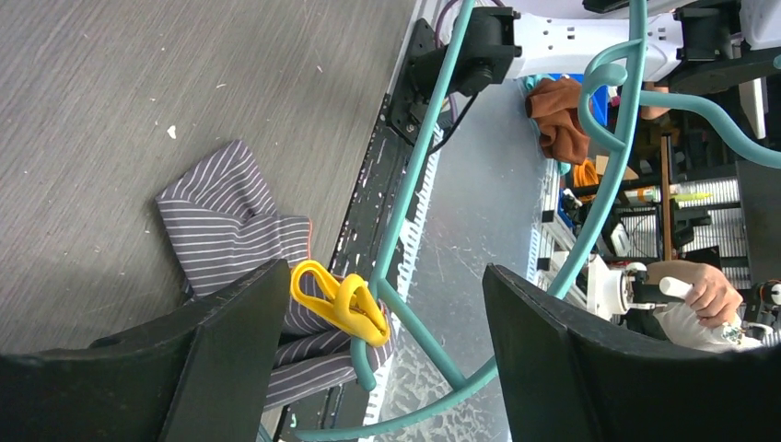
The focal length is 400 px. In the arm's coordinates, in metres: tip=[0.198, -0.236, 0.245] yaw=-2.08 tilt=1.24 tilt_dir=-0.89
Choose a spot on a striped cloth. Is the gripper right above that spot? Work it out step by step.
Striped cloth: at (228, 229)
Going straight down, the gripper lands at: (165, 287)
Gap right in the image ≈ 0.037 m
Gap up in the image ≈ 0.048 m
Image right, in the arm's axes = (cos(yaw), sin(yaw)) = (cos(-2.08), sin(-2.08)) = (-0.487, -0.873)
Image up, in the arm's axes = (-sin(yaw), cos(yaw)) = (0.873, -0.487)
Move = gap right × image right + gap up × image up = 0.037 × (-0.487, -0.873) + 0.048 × (0.873, -0.487) = (0.024, -0.056) m
Target = tip + move = (0.198, -0.236) + (0.024, -0.056) = (0.222, -0.292) m
Distance to move = √(0.024² + (-0.056)²) = 0.061 m
Lined up (within 0.02 m)? 0.061 ≥ 0.02, so no
